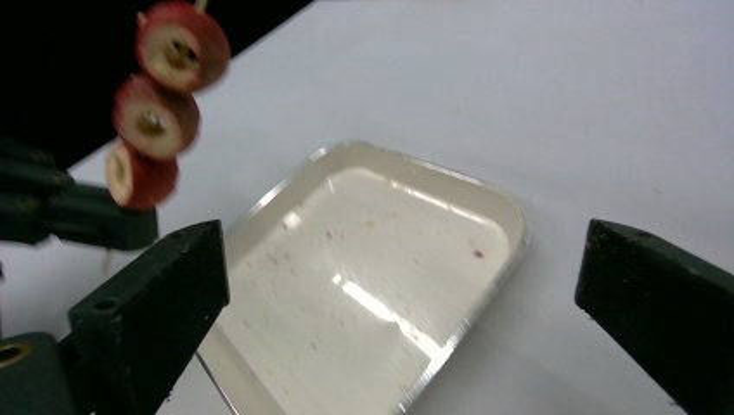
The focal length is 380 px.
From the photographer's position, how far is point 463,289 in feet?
0.555

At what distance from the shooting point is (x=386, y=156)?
23.1 cm

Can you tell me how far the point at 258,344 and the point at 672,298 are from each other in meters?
0.170

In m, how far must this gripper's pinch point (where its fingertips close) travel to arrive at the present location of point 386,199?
0.114

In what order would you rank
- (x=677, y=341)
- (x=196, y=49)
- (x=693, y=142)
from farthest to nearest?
1. (x=693, y=142)
2. (x=196, y=49)
3. (x=677, y=341)

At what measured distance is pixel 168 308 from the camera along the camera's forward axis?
68 mm

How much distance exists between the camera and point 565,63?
0.853 ft

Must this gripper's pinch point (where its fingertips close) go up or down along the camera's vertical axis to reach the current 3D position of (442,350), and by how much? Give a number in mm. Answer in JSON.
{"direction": "down", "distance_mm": 52}

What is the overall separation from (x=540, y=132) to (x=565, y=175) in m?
0.039

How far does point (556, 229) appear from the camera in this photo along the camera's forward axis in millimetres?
177

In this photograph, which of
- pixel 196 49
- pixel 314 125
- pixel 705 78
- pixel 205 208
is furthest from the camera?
pixel 314 125

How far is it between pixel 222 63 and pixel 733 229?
0.207 m

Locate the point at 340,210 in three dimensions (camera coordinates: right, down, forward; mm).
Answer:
(-16, 2, 233)

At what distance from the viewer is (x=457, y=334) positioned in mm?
141

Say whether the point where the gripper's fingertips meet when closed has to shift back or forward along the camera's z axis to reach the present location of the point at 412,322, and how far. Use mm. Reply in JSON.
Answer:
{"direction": "forward", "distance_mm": 55}

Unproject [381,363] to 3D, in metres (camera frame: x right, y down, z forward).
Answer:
(0.007, 0.067, 0.159)

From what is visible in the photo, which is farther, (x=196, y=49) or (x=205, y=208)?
(x=205, y=208)

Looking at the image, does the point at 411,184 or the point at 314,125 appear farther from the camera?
the point at 314,125

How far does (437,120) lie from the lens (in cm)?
26.7

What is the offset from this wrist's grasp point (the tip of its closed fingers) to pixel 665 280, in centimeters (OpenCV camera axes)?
(4.5, 0.7, -4.5)

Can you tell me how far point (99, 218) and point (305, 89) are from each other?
0.841 feet

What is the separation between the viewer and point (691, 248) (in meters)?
0.151

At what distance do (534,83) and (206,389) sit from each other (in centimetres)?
27.0

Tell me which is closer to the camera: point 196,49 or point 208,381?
point 196,49

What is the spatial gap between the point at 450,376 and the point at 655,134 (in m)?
0.163

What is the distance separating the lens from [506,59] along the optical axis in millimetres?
288

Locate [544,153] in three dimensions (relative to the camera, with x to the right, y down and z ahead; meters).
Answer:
(0.100, -0.030, 0.211)
